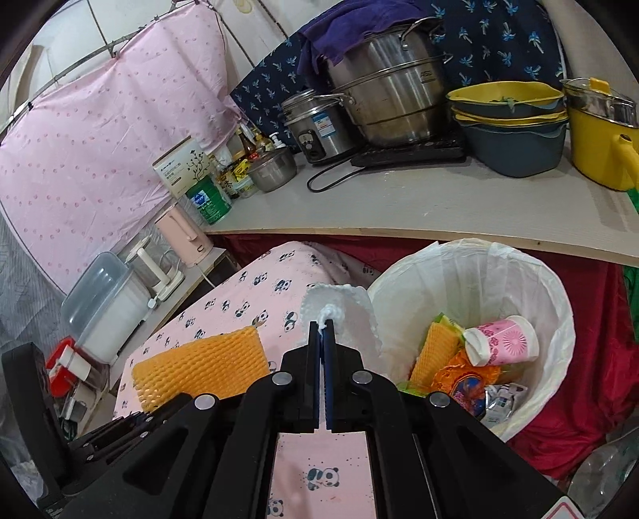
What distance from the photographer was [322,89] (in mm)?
481

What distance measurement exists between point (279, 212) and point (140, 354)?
595 mm

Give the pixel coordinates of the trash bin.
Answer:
(555, 319)

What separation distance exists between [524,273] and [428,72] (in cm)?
42.4

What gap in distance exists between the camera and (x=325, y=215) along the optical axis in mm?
500

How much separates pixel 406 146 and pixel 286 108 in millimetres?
441

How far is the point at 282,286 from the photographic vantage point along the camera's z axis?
1.424ft

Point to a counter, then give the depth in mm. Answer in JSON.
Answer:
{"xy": [399, 200], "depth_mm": 413}

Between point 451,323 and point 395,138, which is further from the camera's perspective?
point 395,138

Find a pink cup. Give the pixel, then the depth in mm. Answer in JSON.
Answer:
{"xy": [503, 339], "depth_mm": 214}

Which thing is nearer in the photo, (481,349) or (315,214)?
(481,349)

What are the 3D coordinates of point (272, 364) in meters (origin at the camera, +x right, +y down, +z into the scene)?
(-0.067, 0.132, 0.319)

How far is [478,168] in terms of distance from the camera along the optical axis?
37.3cm

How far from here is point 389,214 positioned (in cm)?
39.4

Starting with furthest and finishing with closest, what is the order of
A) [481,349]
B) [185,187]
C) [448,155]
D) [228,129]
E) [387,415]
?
[228,129]
[185,187]
[448,155]
[481,349]
[387,415]

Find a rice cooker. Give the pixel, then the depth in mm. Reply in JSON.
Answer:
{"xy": [316, 128], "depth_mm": 667}

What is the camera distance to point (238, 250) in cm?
95.5

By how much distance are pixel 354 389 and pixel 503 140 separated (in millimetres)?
401

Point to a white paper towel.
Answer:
[340,310]

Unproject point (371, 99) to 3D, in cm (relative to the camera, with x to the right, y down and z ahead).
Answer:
(10.4, -35.0, 41.7)

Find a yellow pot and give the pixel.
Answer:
(599, 144)

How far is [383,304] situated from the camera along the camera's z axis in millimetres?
319

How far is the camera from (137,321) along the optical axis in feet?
2.436
